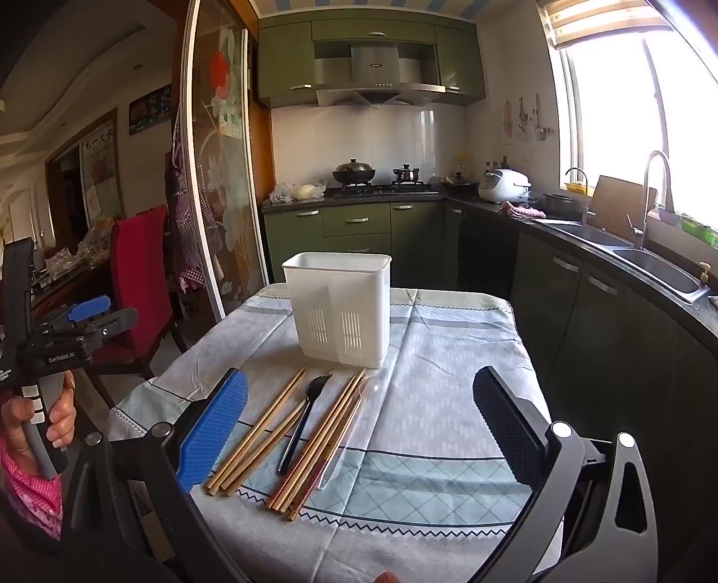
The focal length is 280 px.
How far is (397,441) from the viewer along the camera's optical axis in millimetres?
283

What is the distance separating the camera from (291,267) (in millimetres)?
363

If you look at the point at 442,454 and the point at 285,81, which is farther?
the point at 285,81

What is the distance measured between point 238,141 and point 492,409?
5.682 feet

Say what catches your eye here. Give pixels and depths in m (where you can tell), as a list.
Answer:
- black plastic fork [303, 416]: 0.323 m
- white plastic utensil holder [341, 309]: 0.368 m
- clear utensil [343, 448]

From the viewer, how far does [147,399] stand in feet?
1.091

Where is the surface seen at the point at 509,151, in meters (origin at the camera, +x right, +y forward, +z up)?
(1.135, 1.619, 1.075)

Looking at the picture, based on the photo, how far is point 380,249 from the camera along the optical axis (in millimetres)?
1942

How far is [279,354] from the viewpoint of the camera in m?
0.446

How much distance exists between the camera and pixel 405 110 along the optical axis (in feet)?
6.446

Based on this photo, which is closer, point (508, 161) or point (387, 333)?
point (387, 333)

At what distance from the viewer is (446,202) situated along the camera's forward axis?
5.800 feet

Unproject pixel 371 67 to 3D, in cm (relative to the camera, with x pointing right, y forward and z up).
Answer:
(11.1, 153.9, 170.6)

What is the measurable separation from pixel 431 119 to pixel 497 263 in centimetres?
159.8

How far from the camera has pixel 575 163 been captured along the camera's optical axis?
1.120 meters

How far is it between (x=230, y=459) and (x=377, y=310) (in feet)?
0.854

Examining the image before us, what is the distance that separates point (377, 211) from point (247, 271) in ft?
3.052

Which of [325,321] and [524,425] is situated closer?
[524,425]
